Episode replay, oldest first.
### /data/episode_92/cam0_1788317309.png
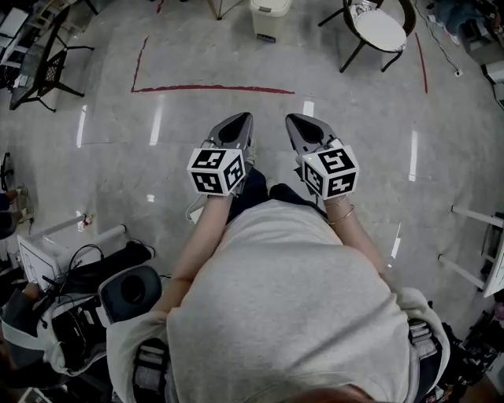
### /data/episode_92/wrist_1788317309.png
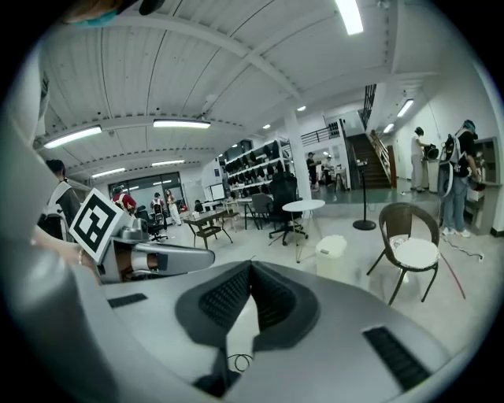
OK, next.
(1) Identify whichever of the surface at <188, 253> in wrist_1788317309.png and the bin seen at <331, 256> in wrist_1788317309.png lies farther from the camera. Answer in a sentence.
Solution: The bin seen at <331, 256> in wrist_1788317309.png is farther.
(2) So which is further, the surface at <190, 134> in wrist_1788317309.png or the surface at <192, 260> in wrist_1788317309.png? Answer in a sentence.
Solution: I'd go with the surface at <190, 134> in wrist_1788317309.png.
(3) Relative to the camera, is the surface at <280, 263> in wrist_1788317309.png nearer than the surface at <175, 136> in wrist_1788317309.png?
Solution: yes
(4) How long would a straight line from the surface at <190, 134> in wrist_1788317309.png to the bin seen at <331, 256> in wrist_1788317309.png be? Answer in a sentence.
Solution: They're about 4.18 meters apart.
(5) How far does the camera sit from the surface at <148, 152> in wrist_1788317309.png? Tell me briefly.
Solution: 3.11 meters or so.
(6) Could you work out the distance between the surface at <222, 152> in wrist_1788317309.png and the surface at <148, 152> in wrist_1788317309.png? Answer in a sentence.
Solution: I'd say 2.82 meters.
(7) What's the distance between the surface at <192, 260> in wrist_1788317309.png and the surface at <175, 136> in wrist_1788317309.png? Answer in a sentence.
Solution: I'd say 4.08 meters.
